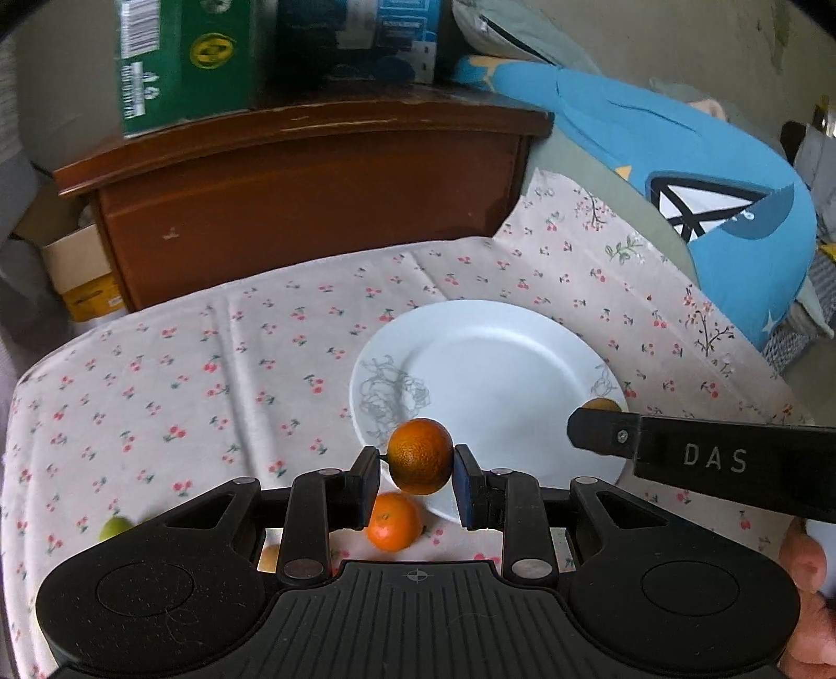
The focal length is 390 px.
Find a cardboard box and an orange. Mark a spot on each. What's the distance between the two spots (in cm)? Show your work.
Cardboard box: pixel (387, 41), depth ≈ 39.8 cm
Orange: pixel (419, 451), depth ≈ 13.7 cm
Offset across the image ≈ 47.0 cm
Depth offset = 39.8 - 13.7 = 26.1 cm
Total distance = sqrt(offset across the image^2 + depth offset^2) = sqrt(47.0^2 + 26.1^2) = 53.8 cm
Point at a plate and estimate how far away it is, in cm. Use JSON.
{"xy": [500, 373], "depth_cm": 29.4}
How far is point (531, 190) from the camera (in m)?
0.399
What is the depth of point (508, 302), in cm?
36.6
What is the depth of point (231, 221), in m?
0.308
